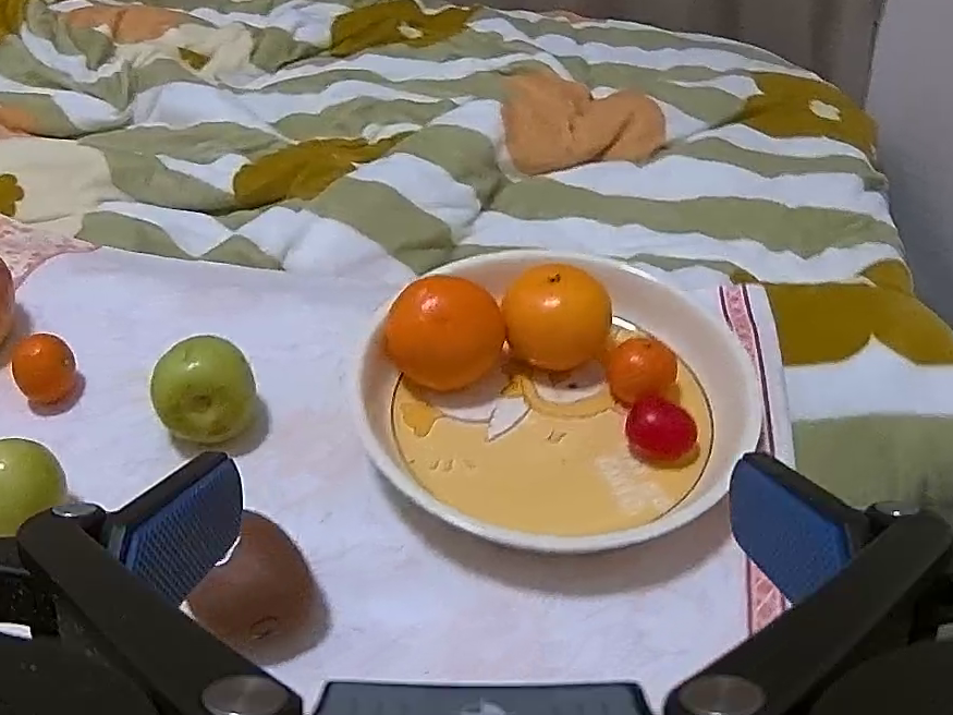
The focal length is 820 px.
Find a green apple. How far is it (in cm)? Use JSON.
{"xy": [205, 388], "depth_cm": 36.7}
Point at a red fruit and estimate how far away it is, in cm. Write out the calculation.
Location: (659, 427)
Opposite edges: (627, 417), (694, 447)
Apparent size = sqrt((694 - 627)^2 + (447 - 417)^2) = 73 px
True size: about 3.5 cm
Depth = focal length * true size / apparent size = 820 * 3.5 / 73 = 39.3 cm
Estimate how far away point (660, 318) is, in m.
0.446
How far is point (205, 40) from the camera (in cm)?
118.8
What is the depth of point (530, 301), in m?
0.413
